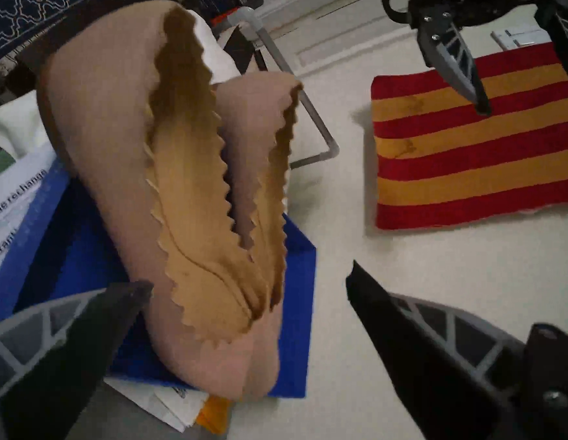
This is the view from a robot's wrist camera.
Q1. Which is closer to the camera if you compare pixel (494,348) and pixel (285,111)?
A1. pixel (494,348)

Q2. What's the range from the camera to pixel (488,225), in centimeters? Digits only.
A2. 39.8

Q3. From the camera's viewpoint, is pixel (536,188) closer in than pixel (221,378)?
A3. No

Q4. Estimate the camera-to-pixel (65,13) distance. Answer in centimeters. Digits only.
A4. 114.9

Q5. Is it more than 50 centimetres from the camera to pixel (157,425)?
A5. No

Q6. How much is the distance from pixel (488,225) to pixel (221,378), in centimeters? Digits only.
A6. 37.5

